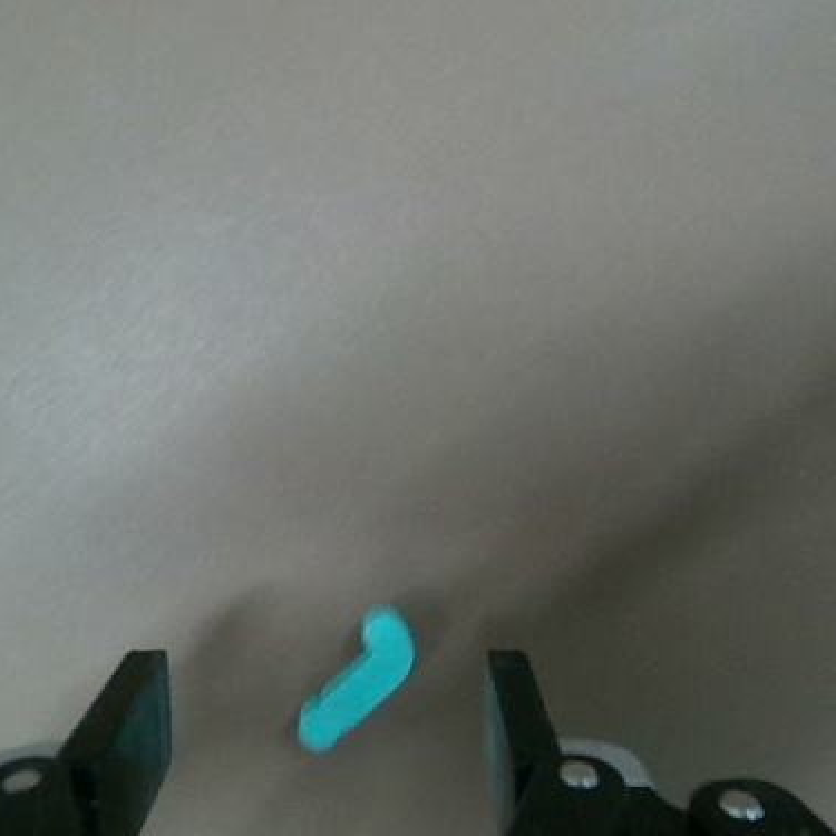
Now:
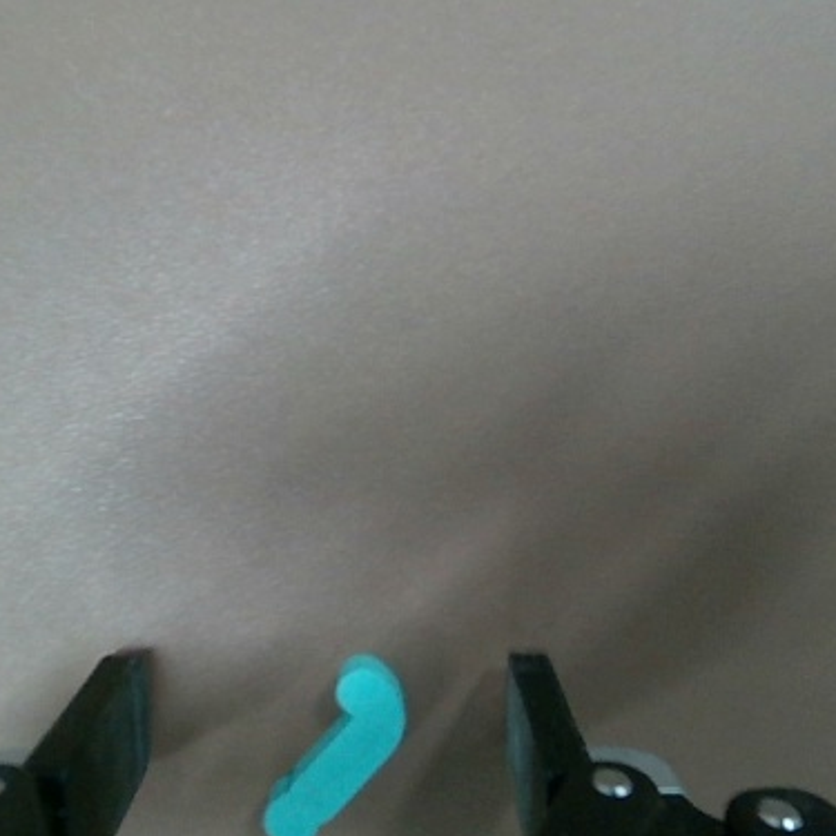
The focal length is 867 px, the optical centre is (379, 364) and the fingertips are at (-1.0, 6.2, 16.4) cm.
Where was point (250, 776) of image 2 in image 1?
[286, 694]
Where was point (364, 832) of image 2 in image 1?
[383, 737]
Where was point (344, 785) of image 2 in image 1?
[364, 703]
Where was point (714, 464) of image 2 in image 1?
[660, 489]
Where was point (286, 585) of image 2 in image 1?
[310, 550]
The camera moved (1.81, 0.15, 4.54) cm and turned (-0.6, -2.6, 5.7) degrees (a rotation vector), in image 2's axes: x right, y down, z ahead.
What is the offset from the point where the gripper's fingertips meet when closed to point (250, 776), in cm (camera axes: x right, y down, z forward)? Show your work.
Match in image 1: (286, 694)
Lens distortion: small
Corrected for the turn = (286, 694) rotated by (0.6, 2.6, -5.7) degrees = (358, 688)
Disparity in x = 358 - 250 = 108 px
Pixels from centre = 358 - 379 = -21 px
Depth = (focal length * move right - pixels from centre * move ahead) / disparity = (867 * 1.81 - (-21) * 4.54) / 108 = (1569.27 - (-95.34)) / 108 = 1664.61 / 108 = 15.4 cm
Right of the camera = (x - centre x) * depth / focal length = (250 - 379) * 15.4 / 867 = -2.3 cm
Down from the camera = (y - centre y) * depth / focal length = (776 - 364) * 15.4 / 867 = 7.3 cm
From the fingertips = (right, down, depth) - fingertips = (-2.3, 7.3, 15.4) - (-1.0, 6.2, 16.4) = (-1.3, 1.1, -1.0) cm
Between the fingers? maybe
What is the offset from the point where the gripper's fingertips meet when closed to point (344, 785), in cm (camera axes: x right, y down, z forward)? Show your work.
Match in image 1: (364, 703)
Lens distortion: small
Corrected for the turn = (364, 703) rotated by (0.6, 2.6, -5.7) degrees = (436, 691)
Disparity in y = 691 - 785 = -94 px
Pixels from centre = 691 - 364 = 327 px
Depth = (focal length * move down - pixels from centre * move ahead) / disparity = (867 * 0.15 - 327 * 4.54) / (-94) = (130.05 - 1484.58) / (-94) = -1354.53 / (-94) = 14.4 cm
Right of the camera = (x - centre x) * depth / focal length = (344 - 379) * 14.4 / 867 = -0.6 cm
Down from the camera = (y - centre y) * depth / focal length = (785 - 364) * 14.4 / 867 = 7.0 cm
From the fingertips = (right, down, depth) - fingertips = (-0.6, 7.0, 14.4) - (-1.0, 6.2, 16.4) = (0.4, 0.8, -2.0) cm
Between the fingers? yes
